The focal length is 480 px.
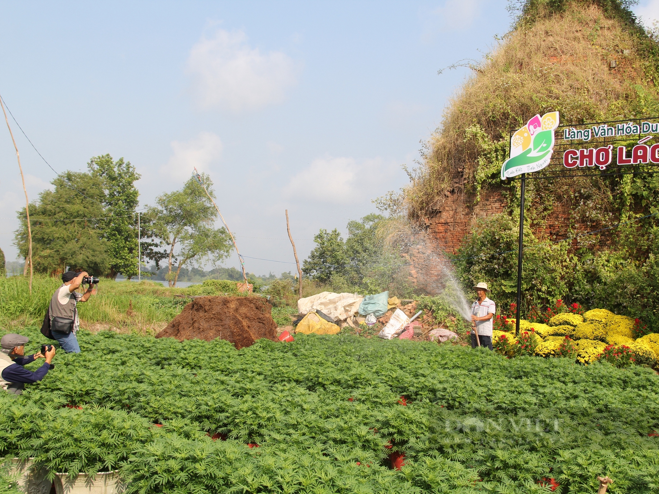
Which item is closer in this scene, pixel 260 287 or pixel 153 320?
pixel 153 320

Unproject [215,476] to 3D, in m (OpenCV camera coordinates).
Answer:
(-0.82, 1.66, 3.47)

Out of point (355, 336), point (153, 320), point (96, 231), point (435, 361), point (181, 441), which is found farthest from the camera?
point (96, 231)

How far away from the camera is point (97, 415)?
4350mm

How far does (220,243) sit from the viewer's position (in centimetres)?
4312

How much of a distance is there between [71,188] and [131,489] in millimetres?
42673

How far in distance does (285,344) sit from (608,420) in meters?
5.54

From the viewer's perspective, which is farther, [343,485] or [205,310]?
[205,310]

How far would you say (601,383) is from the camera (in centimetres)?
643

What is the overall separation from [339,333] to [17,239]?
36134mm

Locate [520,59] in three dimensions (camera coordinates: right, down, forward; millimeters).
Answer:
(6772, -6640, 16706)

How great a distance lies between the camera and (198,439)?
4.12 m

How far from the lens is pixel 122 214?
42141 mm

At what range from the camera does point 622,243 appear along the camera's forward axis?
12.3 m

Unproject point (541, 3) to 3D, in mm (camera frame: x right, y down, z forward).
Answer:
(8251, -9445, 18316)

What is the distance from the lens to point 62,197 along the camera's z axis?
3947cm

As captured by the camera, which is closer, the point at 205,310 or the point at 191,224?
the point at 205,310

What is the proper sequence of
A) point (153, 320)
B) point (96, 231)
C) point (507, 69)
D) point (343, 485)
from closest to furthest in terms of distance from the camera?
point (343, 485) < point (153, 320) < point (507, 69) < point (96, 231)

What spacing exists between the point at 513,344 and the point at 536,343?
0.45 metres

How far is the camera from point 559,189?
13.6 m

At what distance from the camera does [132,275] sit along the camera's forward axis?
140ft

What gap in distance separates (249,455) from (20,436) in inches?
84.8

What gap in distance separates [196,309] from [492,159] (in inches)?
382
